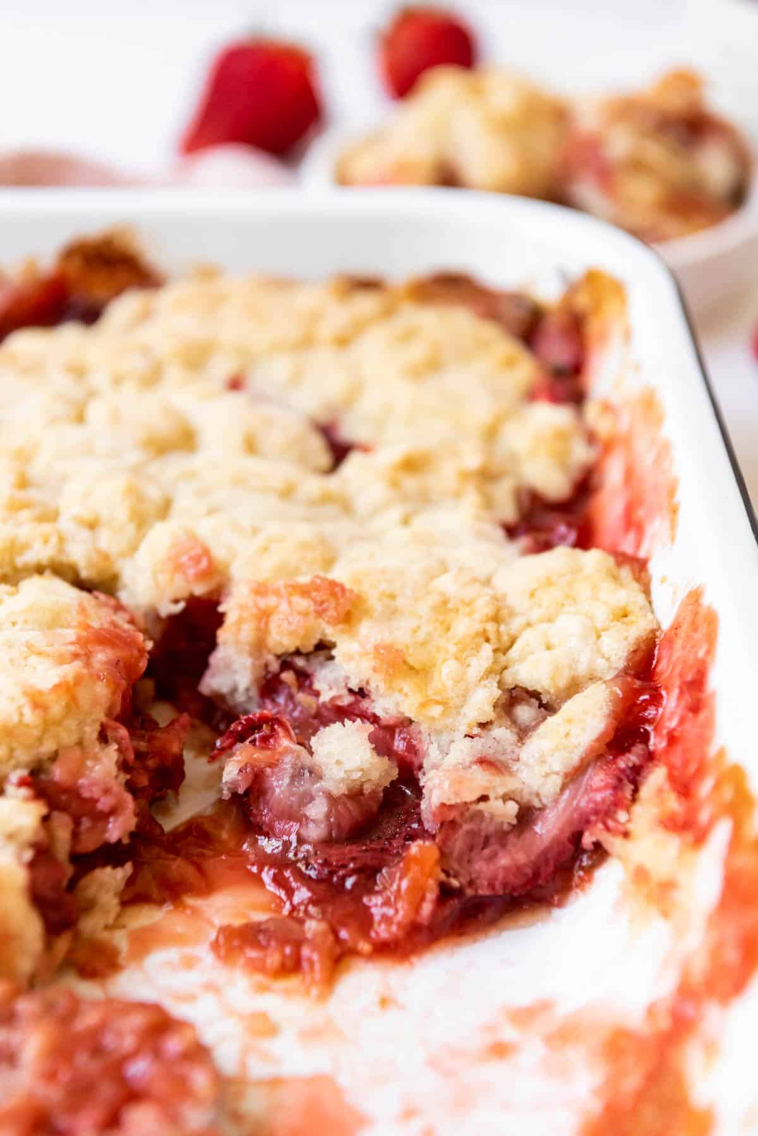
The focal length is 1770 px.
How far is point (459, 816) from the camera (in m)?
0.230
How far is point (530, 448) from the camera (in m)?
0.285
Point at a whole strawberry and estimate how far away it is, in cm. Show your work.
Location: (256, 98)
Edges: (182, 139), (314, 68)
Span in the image = sqrt((314 - 182)^2 + (139 - 68)^2) = 150 px
Physical span ≈ 3.7 cm
Depth = focal length * physical span / span in the image = 1770 * 3.7 / 150 = 43.7 cm
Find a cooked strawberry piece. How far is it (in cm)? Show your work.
Location: (559, 821)
Edges: (463, 888), (659, 711)
Span in the image = sqrt((659 - 463)^2 + (888 - 711)^2) = 264 px
Physical span ≈ 3.5 cm
Depth = focal length * physical span / span in the image = 1770 * 3.5 / 264 = 23.5 cm
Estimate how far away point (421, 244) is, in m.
0.318
